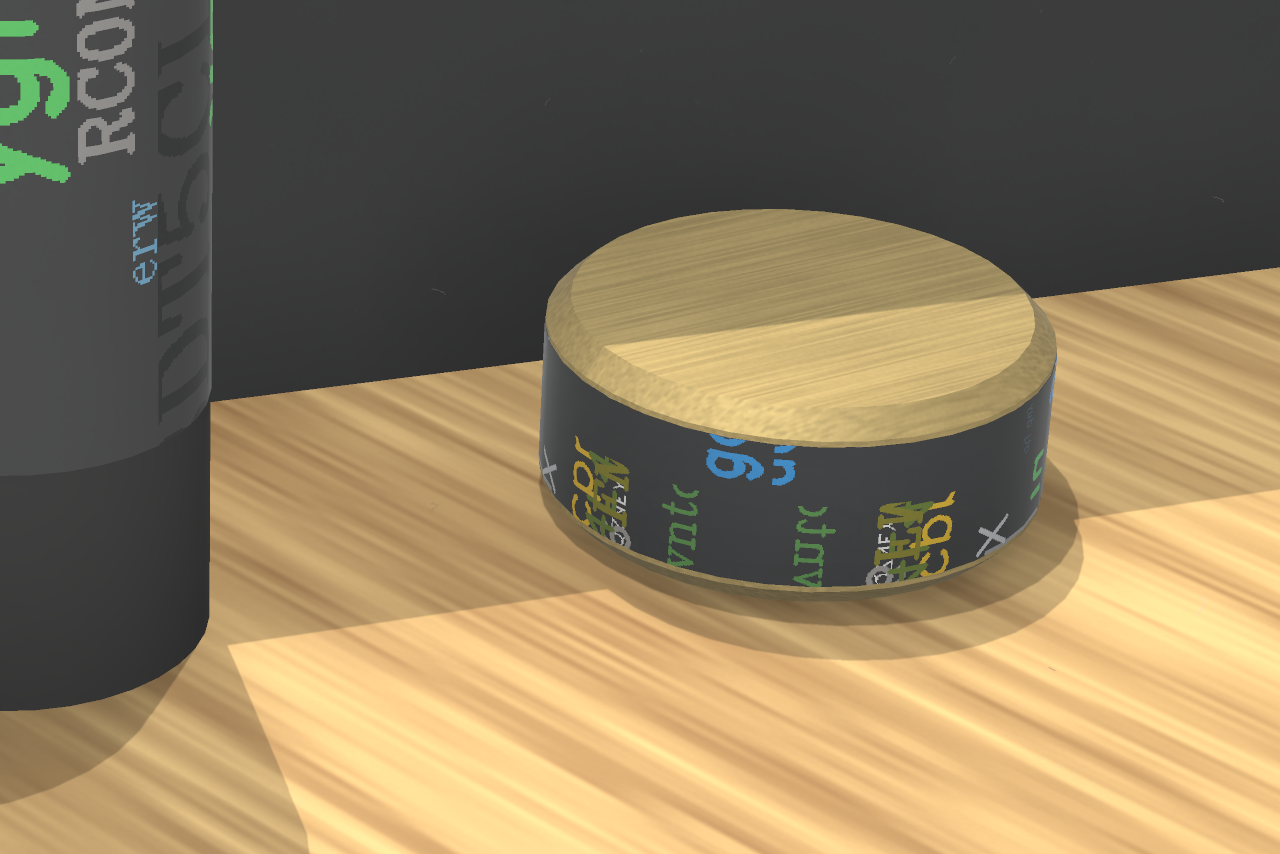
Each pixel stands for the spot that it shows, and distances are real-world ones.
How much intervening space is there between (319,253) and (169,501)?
0.101m

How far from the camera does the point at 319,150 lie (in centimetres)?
69.4

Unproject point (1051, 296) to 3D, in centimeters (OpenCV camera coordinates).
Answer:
(7.7, -2.5, 76.5)

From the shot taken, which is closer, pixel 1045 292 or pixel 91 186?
pixel 91 186

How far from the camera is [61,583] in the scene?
0.604 metres

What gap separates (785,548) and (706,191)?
10.2 centimetres

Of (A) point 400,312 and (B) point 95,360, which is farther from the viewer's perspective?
(A) point 400,312

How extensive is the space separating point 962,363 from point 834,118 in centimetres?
8.8

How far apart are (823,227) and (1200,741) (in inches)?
4.98

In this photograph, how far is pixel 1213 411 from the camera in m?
0.725

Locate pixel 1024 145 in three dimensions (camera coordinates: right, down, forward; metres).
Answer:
(0.071, -0.052, 0.748)

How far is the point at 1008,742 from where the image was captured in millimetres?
619

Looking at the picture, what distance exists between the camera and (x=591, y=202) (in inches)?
28.29

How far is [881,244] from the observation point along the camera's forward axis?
69.6cm

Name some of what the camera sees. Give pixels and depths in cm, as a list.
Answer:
- can (795, 404): 64.0 cm

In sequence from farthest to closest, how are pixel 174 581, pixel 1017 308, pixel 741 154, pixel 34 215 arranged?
pixel 741 154 > pixel 1017 308 > pixel 174 581 > pixel 34 215

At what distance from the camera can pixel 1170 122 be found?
75.8 centimetres

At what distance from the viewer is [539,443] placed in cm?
68.3
